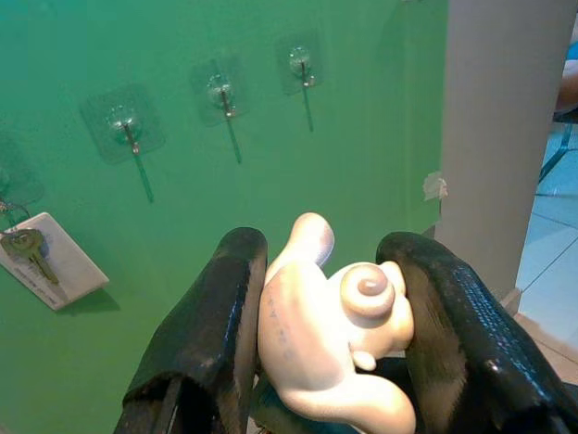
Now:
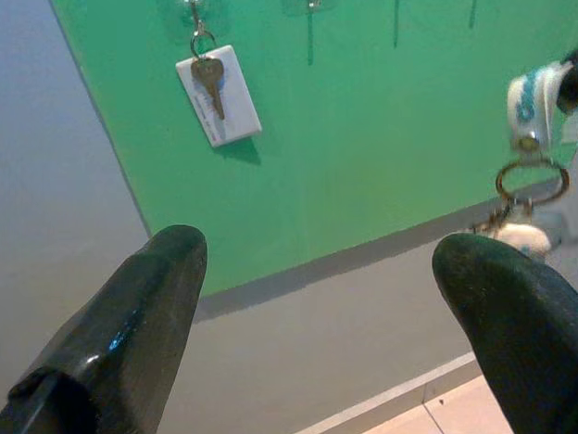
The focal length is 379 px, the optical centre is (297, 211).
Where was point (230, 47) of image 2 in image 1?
[45, 214]
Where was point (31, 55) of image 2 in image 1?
out of view
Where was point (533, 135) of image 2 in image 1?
moved
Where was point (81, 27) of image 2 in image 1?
out of view
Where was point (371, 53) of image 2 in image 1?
[216, 174]
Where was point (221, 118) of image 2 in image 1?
[55, 282]
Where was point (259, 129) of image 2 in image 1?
[106, 280]
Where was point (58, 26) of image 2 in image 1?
out of view
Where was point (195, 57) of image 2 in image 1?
[2, 234]
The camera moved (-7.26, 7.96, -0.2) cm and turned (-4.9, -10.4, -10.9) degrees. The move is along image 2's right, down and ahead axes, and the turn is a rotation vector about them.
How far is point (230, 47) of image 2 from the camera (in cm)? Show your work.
Same point in image 1: (45, 214)
Lens distortion: small
Without the rotation = (45, 214) rotated by (4.9, 10.4, 10.9) degrees = (139, 145)
Parallax in y = 145 - 47 = 98 px
Pixels from centre = 145 - 211 = -66 px
Depth = (focal length * move down - pixels from centre * move ahead) / parallax = (379 * 7.96 - (-66) * (-0.2)) / 98 = (3016.84 - 13.2) / 98 = 3003.64 / 98 = 30.6 cm
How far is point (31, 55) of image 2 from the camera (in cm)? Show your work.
Same point in image 1: out of view, so can't triangulate
Depth by eye ≈ 27.7 cm
